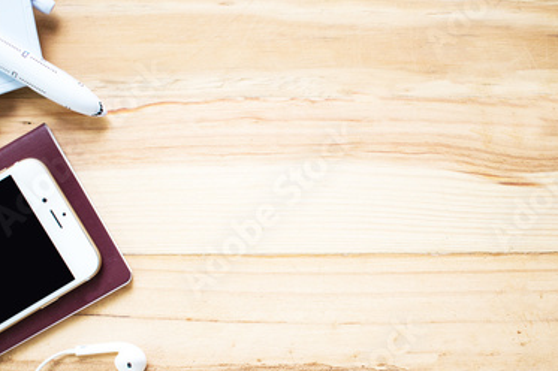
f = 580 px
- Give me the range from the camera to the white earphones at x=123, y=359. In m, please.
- Around 0.292 meters.
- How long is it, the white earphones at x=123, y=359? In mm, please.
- I'd guess 36 millimeters.
